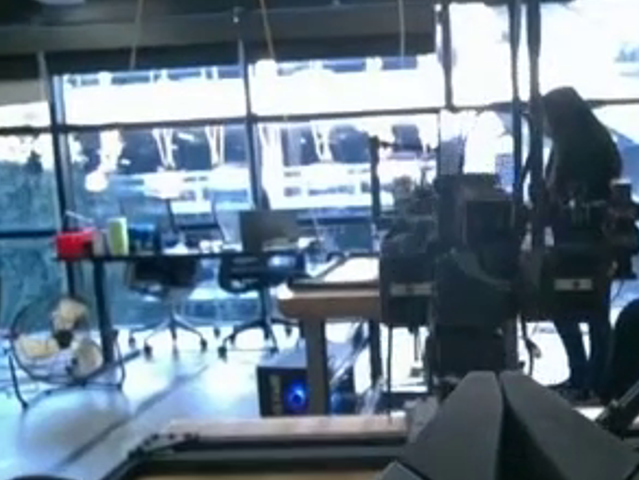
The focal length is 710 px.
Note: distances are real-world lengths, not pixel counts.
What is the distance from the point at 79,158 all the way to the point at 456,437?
17.280ft

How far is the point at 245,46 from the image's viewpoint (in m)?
4.802

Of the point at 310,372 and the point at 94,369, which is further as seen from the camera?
the point at 94,369

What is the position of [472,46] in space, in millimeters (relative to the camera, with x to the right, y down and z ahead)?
(954, -1198, 4368)

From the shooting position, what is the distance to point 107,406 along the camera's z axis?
13.635ft

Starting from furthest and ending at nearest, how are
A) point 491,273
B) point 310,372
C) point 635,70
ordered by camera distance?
1. point 635,70
2. point 310,372
3. point 491,273

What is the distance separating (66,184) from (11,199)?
1.265ft

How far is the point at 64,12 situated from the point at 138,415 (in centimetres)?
277.2

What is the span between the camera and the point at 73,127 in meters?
5.071

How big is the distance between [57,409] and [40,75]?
2.251m

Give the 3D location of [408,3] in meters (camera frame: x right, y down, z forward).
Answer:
(0.579, -1.496, 4.535)

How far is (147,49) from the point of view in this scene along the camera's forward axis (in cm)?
496.3

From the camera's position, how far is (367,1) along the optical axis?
4.600 m

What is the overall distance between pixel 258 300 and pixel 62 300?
1234 mm

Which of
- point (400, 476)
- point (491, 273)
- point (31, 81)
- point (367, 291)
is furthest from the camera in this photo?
point (31, 81)

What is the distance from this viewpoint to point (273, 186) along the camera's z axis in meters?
4.790

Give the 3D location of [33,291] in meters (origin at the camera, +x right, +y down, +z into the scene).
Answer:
(-1.897, 0.358, 5.121)

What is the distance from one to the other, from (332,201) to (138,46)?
163.7 cm

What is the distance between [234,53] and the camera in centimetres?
482.9

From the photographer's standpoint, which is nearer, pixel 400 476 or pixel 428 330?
pixel 400 476

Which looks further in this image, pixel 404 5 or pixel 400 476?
pixel 404 5

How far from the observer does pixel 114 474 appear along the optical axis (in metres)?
0.793

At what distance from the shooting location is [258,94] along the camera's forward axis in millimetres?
4790
